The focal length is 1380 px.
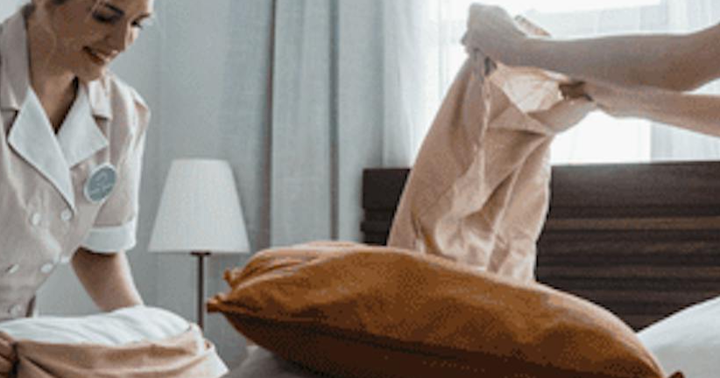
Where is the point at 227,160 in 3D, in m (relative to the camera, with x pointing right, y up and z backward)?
(-0.35, 0.08, -3.83)

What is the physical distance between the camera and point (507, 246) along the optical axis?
2.07 metres

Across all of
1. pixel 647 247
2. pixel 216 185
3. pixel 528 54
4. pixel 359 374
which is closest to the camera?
pixel 359 374

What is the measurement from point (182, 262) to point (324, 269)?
9.00 ft

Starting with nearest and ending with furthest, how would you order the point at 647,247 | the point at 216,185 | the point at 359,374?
the point at 359,374
the point at 647,247
the point at 216,185

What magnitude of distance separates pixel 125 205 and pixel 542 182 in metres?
0.78

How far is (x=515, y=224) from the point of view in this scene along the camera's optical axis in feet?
6.84

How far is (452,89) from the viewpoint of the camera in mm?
2005

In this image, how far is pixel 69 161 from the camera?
7.28 ft

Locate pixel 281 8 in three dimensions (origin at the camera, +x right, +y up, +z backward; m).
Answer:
(-0.20, 0.48, -3.75)

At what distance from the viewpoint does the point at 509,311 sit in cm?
128

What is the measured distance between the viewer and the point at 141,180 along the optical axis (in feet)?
13.7

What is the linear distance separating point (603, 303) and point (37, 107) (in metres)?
1.41

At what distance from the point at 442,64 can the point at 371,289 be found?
7.69 ft

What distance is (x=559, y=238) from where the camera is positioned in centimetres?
315

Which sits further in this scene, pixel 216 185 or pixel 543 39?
pixel 216 185

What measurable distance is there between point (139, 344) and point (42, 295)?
1.90 m

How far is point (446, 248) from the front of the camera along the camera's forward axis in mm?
1963

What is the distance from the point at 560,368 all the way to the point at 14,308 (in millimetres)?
1245

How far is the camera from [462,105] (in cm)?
198

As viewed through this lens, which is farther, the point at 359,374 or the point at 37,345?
the point at 37,345

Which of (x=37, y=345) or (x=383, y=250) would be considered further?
(x=37, y=345)

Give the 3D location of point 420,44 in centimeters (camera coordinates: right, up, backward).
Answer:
(16, 37, -360)
